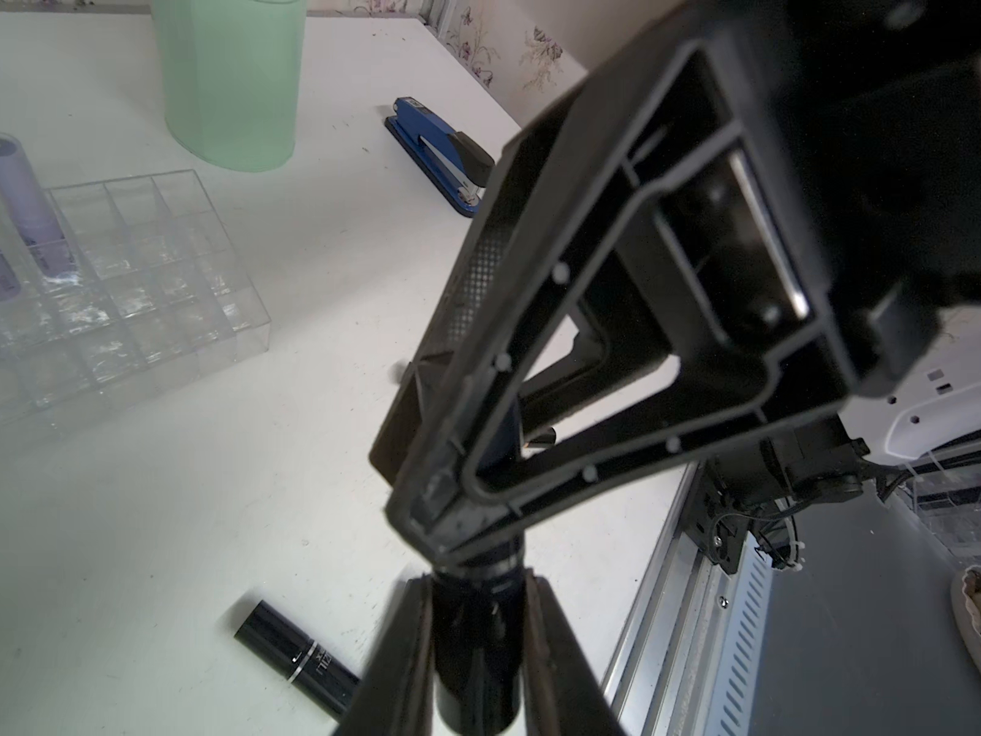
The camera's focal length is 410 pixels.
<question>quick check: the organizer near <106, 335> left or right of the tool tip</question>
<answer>left</answer>
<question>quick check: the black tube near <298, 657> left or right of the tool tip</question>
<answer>left</answer>
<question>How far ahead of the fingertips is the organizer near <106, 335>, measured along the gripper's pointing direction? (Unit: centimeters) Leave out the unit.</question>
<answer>18.3</answer>
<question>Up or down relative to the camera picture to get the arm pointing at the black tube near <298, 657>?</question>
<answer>down</answer>
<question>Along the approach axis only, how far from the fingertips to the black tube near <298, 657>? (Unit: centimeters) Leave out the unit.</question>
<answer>7.0</answer>
